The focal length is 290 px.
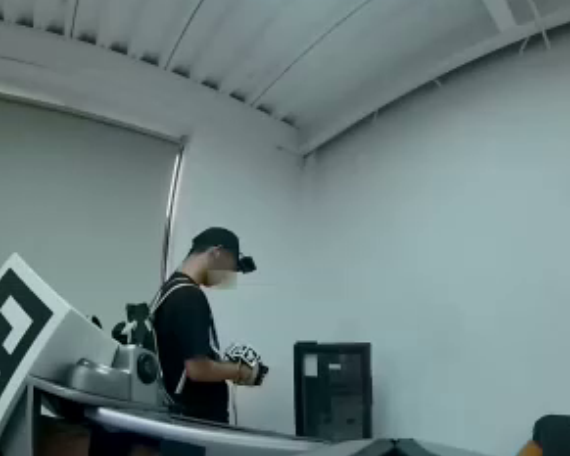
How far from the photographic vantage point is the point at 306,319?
236.9 centimetres

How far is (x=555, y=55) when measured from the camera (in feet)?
3.608

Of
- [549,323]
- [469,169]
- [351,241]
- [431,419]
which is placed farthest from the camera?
[351,241]

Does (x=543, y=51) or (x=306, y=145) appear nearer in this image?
(x=543, y=51)

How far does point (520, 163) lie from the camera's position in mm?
1166

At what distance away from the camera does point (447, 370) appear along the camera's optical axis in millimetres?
1224

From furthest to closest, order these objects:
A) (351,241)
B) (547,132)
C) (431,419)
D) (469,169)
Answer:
(351,241) → (469,169) → (431,419) → (547,132)

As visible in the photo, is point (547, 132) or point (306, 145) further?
point (306, 145)

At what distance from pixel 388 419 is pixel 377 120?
2119 mm

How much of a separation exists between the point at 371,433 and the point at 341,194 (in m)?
1.723

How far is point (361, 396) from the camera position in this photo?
110.1cm

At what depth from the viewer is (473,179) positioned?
1.381 metres

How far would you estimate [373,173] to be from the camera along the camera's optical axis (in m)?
2.078

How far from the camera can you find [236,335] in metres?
2.101

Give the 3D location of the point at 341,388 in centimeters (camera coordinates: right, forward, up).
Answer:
(21.1, 115.8, -69.3)

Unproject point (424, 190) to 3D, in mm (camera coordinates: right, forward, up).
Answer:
(801, 1653, 250)

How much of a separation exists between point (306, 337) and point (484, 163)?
182.5cm

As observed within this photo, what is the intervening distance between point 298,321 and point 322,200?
1.017 metres

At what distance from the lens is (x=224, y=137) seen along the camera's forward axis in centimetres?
240.2

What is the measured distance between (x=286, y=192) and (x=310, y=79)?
2.970 ft

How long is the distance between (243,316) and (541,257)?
192.9cm

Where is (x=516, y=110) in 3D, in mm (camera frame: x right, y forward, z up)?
(1139, 1245, 704)

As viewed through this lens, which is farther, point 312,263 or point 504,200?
point 312,263
